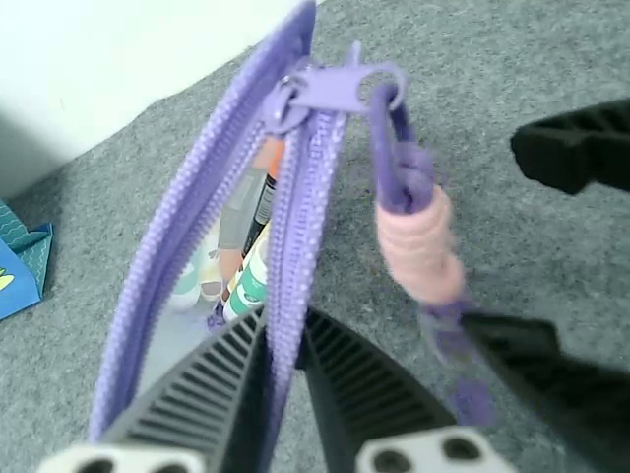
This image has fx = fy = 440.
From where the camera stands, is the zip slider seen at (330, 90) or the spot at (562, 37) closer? The nearer one is the zip slider seen at (330, 90).
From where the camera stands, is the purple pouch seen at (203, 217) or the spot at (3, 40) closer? The nearer one is the purple pouch seen at (203, 217).
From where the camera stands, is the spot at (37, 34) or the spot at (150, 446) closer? The nearer one is the spot at (150, 446).
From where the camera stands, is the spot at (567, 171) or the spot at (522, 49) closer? The nearer one is the spot at (567, 171).
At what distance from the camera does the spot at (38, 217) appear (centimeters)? Looks like 43.2 centimetres.
